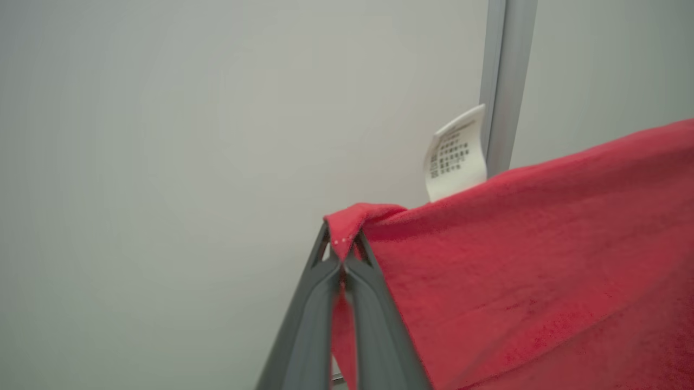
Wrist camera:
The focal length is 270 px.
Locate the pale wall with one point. (162,135)
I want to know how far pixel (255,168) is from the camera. 31.8 centimeters.
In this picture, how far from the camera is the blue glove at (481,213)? I don't see the blue glove anywhere in the frame.
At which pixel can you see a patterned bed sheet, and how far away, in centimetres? I can't find the patterned bed sheet in this picture.
